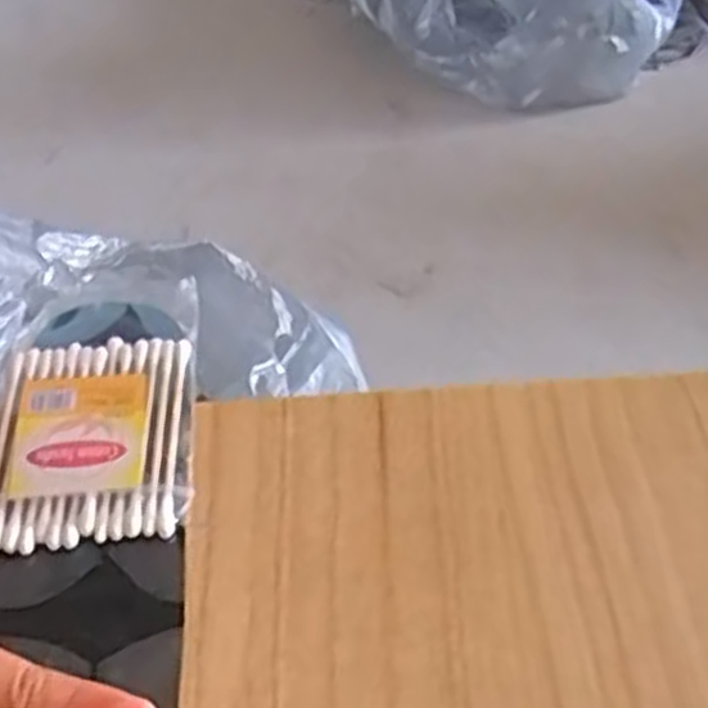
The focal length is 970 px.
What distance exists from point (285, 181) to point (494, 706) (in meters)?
0.965

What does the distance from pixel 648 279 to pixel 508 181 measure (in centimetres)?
19.3

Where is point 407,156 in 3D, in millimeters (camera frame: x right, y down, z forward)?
(64, -236, 1152)

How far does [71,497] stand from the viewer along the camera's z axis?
282mm

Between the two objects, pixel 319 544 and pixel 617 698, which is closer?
pixel 617 698

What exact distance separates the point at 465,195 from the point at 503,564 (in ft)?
2.832

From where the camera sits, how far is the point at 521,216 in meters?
1.077

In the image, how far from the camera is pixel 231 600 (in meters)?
0.267

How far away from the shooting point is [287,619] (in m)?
0.264

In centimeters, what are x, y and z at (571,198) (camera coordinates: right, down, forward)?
(24.8, -17.9, 111.6)

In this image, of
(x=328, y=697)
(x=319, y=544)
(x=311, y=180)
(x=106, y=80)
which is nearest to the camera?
(x=328, y=697)

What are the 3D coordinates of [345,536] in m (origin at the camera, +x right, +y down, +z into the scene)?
(-0.003, 0.052, 0.281)

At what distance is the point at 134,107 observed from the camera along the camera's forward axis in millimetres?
1307

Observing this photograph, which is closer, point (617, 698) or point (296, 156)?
point (617, 698)

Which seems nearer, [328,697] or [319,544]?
[328,697]

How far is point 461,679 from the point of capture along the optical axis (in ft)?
0.840

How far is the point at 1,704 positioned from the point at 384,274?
837 millimetres

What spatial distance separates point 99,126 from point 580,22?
2.054 ft

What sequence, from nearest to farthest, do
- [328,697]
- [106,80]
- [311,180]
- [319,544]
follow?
[328,697]
[319,544]
[311,180]
[106,80]

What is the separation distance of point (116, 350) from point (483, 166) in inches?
34.62

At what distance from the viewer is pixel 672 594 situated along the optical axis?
0.892ft

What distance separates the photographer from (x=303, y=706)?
0.251 meters

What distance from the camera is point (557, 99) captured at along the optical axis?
1.213 m
